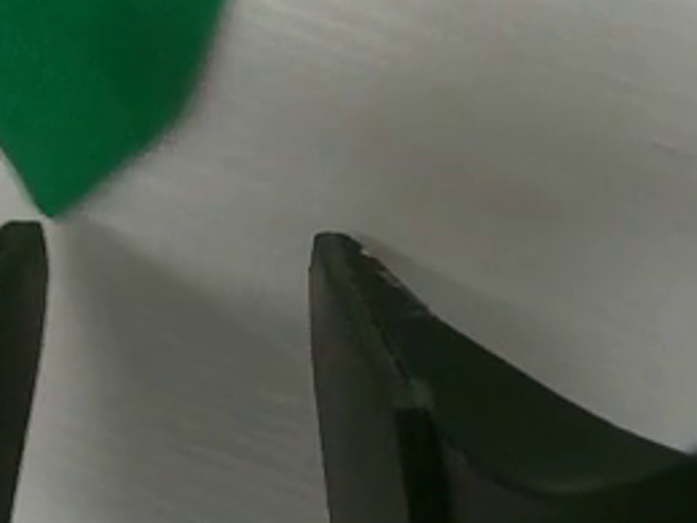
From the viewpoint of this shot, is the spot at pixel x=288, y=451 under 30 cm away?

Yes

In the actual world, the spot at pixel x=127, y=122 is how far from the spot at pixel x=57, y=202? Tell me briefly.

~1.8 cm

The spot at pixel x=9, y=237 is how far from the camera? Answer in a sentence.

It's 13.9 cm away.

The spot at pixel x=127, y=122 closer than 7 cm to the lens?

No

The spot at pixel x=57, y=202 is how far from the camera? Tell me briefly.

Close to 15.3 cm.

Under 10 cm from the camera, the spot at pixel x=692, y=395?

No

Please determine how far apart the spot at pixel x=9, y=237 and the spot at pixel x=395, y=170 are. Tell me briefly.

Roughly 5.3 cm in a straight line.

